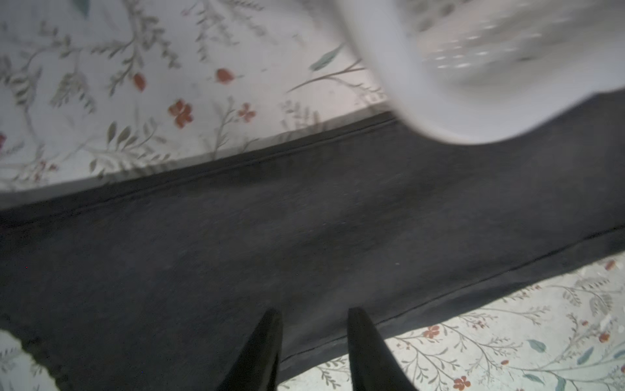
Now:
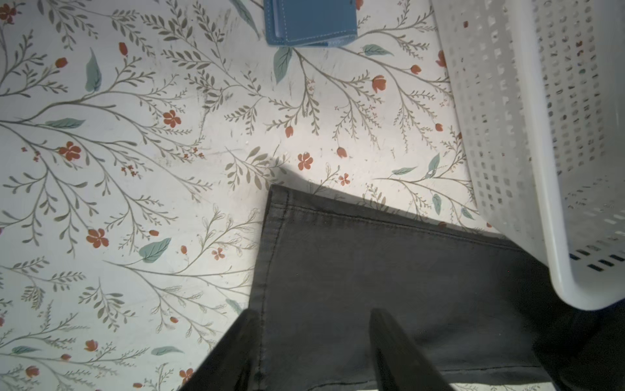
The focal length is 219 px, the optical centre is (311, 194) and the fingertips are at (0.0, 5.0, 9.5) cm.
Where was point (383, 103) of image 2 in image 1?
out of view
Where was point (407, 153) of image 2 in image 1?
[320, 29]
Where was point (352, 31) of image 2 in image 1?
out of view
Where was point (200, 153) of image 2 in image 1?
[50, 165]
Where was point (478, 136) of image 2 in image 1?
out of view
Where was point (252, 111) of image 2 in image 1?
[79, 78]
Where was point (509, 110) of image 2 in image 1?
out of view
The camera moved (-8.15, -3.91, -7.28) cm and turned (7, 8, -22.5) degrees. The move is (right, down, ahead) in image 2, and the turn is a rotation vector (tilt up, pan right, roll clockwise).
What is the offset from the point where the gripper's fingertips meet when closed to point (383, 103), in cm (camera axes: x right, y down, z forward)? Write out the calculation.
Match in image 1: out of view, so can't triangulate
Depth by eye ≈ 22.5 cm
Right of the camera ≈ 7.4 cm
Down from the camera ≈ -8.8 cm
Offset = (right, down, depth) - fingertips = (7.4, -8.8, 22.5) - (0.0, 5.0, 9.5) = (7.4, -13.8, 13.0) cm
Between the fingers? no
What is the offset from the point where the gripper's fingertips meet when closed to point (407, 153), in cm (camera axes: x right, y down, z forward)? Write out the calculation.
Match in image 1: (320, 29)
Lens distortion: small
Corrected for the turn = (320, 29) rotated by (-7, -8, 22.5) degrees = (343, 78)
Parallax in y = 78 - 153 = -75 px
Pixels from centre = 78 - 194 = -116 px
Depth = (focal length · move down - pixels from centre · move ahead) / parallax = (219 · (-3.91) - (-116) · (-7.28)) / (-75) = (-856.29 - 844.48) / (-75) = -1700.77 / (-75) = 22.7 cm
Right of the camera ≈ 10.0 cm
Down from the camera ≈ -4.0 cm
Offset = (right, down, depth) - fingertips = (10.0, -4.0, 22.7) - (0.0, 5.0, 9.5) = (10.0, -9.0, 13.2) cm
Between the fingers? no
